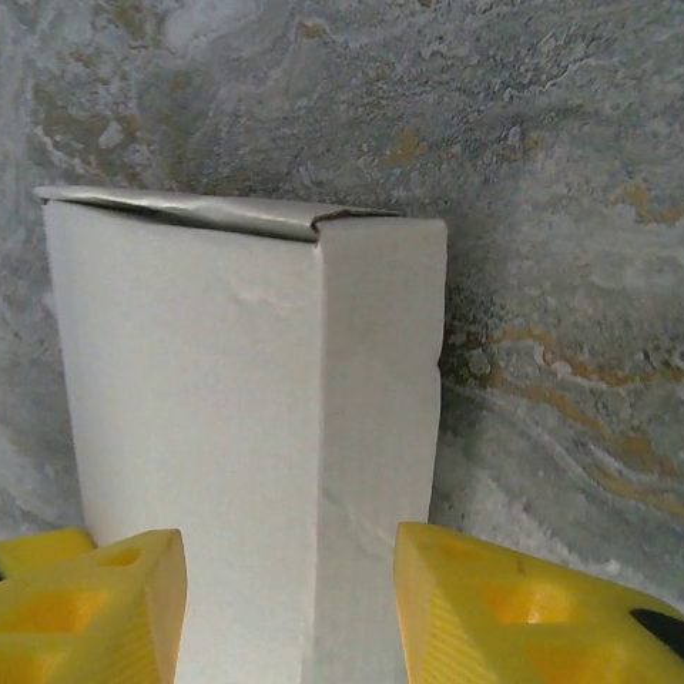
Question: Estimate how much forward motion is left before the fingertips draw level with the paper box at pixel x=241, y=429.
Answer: The axial distance from the jaws to the paper box at pixel x=241, y=429 is 3.7cm.

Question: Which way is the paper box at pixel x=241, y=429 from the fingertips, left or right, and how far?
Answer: In the left-right direction, the paper box at pixel x=241, y=429 is displaced from the claw by 1.1cm to the left.

